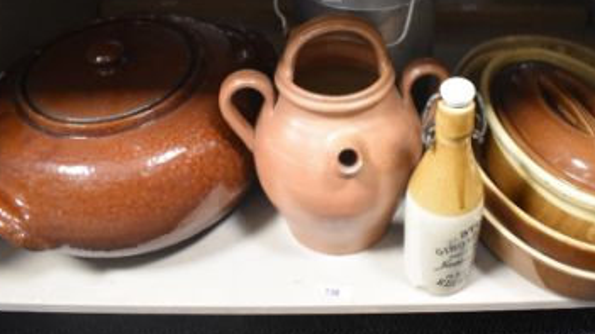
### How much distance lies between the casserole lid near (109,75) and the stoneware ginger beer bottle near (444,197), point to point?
38.3 cm

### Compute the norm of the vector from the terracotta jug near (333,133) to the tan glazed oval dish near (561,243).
26.3 cm

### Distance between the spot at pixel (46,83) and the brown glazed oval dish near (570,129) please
56.6 cm

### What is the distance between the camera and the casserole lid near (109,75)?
94.4 cm

